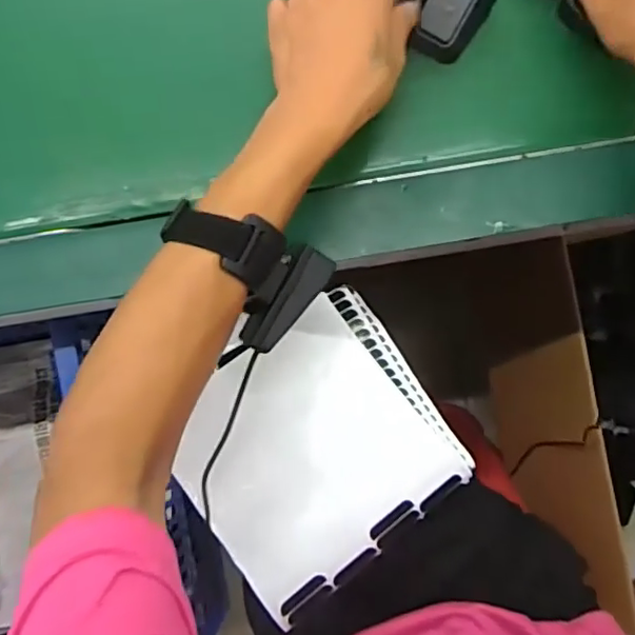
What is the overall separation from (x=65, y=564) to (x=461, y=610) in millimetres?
310

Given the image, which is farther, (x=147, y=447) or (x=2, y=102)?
(x=2, y=102)

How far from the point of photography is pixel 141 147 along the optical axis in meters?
2.401

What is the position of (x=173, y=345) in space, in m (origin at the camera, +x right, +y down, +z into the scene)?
(-0.071, 0.014, 0.307)

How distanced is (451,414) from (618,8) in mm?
768

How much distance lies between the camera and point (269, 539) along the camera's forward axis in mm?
430

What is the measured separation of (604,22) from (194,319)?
313mm

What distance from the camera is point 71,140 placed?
2260 mm

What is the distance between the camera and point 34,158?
2187 millimetres

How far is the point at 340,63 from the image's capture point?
36.3cm

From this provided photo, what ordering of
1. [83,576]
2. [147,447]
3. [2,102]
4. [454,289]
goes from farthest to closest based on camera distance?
[2,102], [454,289], [147,447], [83,576]

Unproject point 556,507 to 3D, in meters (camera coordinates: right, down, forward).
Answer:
(0.298, 0.236, 0.781)

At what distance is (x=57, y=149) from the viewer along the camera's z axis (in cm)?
222.0

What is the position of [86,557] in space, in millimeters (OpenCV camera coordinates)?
(-98, 103, 268)

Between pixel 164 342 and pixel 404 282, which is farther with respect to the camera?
pixel 404 282

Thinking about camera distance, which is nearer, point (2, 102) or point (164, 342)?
point (164, 342)

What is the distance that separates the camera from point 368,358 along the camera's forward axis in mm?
467

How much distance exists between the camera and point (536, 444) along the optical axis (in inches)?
31.71

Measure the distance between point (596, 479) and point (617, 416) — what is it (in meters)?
0.217

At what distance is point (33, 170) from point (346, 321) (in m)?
2.077

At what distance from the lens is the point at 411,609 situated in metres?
0.493

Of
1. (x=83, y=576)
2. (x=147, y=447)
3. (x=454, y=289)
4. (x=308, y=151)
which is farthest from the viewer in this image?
(x=454, y=289)

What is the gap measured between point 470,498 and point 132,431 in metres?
0.288
